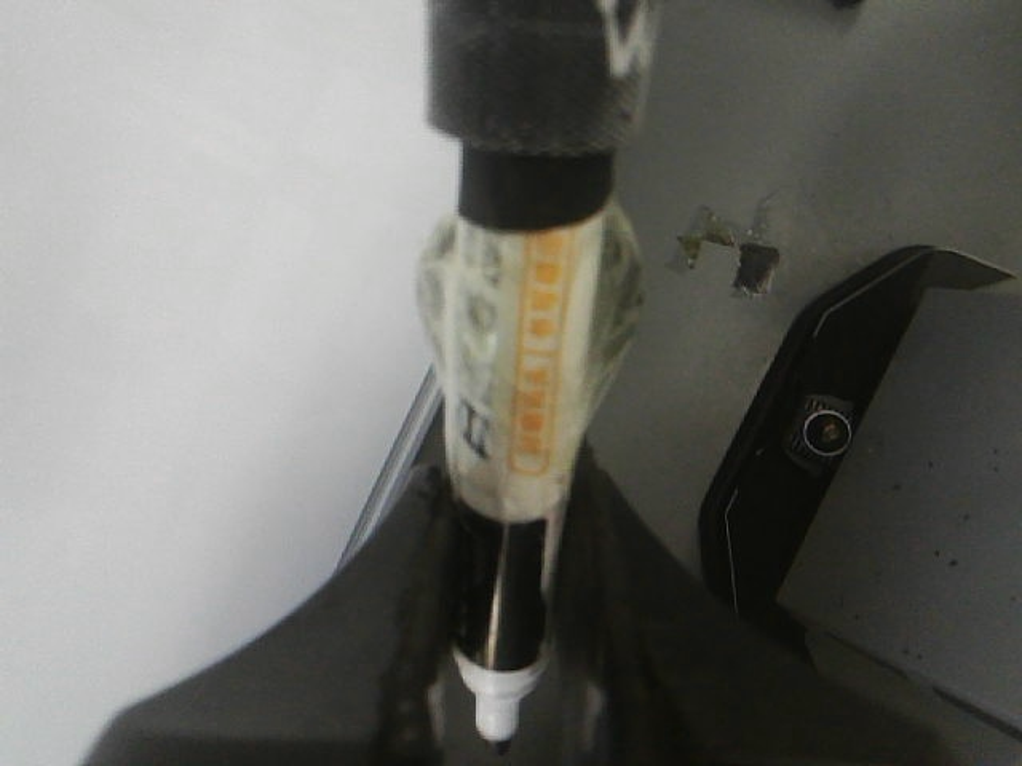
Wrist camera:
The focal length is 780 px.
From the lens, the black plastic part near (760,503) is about 91.1 cm away.
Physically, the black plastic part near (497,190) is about 1.5 cm in length.
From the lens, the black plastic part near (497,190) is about 7.5 cm away.
